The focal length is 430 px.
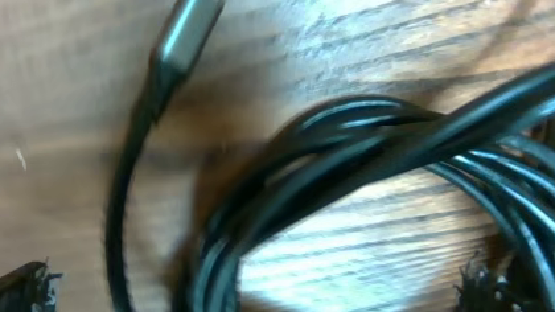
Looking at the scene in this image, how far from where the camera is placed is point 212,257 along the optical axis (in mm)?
118

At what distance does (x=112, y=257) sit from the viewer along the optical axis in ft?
0.406

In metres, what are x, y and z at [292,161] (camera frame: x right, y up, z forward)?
(0.004, -0.002, 0.117)

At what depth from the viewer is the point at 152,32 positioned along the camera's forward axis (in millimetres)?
111

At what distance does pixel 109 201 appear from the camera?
120mm

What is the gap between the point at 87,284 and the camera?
12.6 centimetres

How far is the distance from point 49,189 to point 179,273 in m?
0.044

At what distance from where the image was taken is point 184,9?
111 millimetres

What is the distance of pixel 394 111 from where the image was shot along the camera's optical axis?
11.8cm

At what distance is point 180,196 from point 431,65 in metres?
0.080

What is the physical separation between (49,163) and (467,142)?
4.27 inches

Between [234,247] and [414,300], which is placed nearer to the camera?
[234,247]

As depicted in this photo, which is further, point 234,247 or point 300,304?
point 300,304

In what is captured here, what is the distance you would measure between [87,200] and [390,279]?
0.094 metres

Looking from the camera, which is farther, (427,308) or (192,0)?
(427,308)

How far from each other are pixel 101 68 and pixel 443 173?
9.6cm

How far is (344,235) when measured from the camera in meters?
0.131

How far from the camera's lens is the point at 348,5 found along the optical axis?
11.5 cm

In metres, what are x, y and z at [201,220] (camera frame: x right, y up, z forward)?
(-0.022, -0.018, 0.125)

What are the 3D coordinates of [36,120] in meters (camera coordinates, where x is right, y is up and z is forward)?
(-0.065, 0.009, 0.113)

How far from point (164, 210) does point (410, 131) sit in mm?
71
